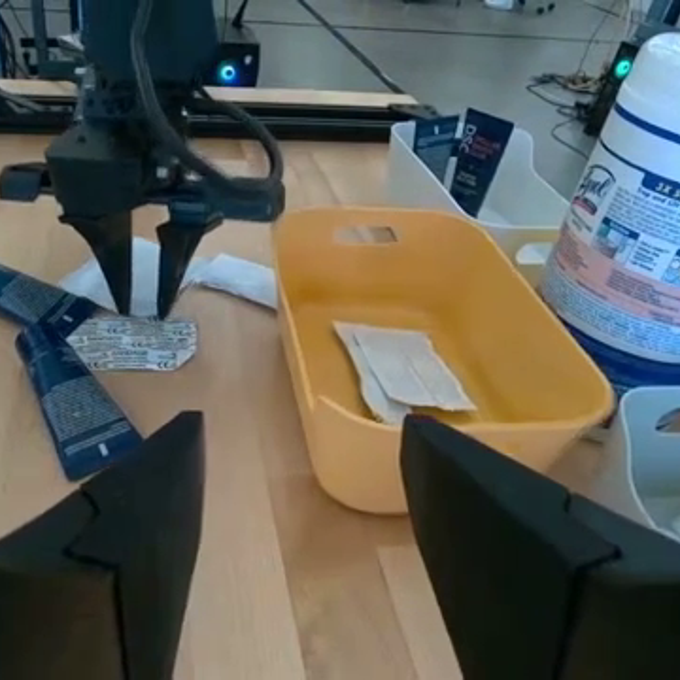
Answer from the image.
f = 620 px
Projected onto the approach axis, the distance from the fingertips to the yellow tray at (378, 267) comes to 33.3 centimeters.
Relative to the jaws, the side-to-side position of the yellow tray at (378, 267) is 7.9 centimeters to the right.
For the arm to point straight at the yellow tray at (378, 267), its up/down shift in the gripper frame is 5.4 centimeters down.
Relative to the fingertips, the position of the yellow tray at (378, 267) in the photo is higher.
